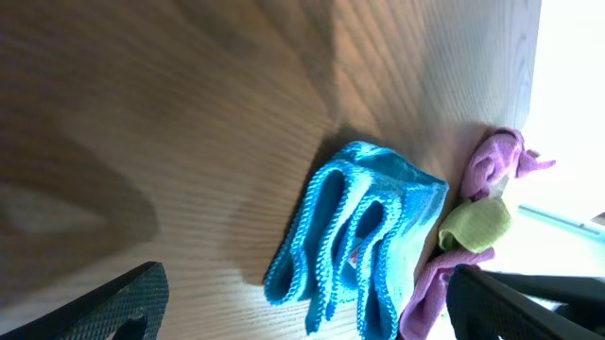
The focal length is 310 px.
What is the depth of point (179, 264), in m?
0.119
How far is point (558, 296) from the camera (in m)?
0.173
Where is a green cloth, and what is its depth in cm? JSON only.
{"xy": [475, 225], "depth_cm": 43.6}
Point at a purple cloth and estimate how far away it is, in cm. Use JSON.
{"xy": [427, 302], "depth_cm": 48.7}
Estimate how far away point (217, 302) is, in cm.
14.4
